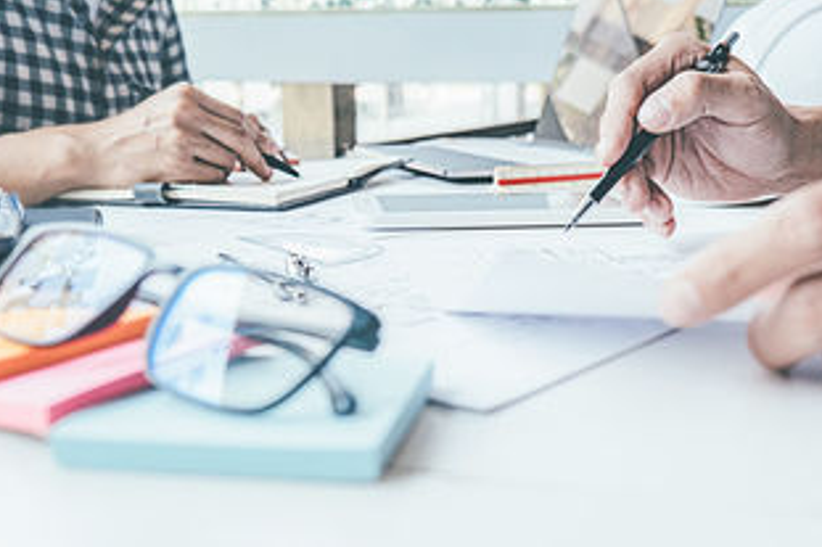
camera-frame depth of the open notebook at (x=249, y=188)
34.1 in
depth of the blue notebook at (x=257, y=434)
15.6 in
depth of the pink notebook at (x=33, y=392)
16.7 in
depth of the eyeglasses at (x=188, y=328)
17.0 in
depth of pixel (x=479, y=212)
31.1 in
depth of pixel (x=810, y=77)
40.1 in
